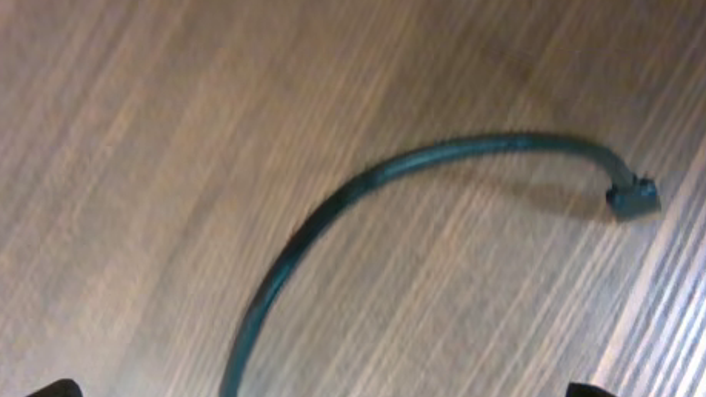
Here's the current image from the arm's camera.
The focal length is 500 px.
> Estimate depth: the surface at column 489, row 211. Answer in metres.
0.203 m
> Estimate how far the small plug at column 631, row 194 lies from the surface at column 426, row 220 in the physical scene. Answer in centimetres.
7.8 cm
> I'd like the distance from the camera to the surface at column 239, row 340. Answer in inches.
8.1 in
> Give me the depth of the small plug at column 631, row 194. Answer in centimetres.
19.5 cm
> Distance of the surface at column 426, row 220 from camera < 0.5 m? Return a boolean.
true
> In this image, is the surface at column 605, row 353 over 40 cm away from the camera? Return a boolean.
false
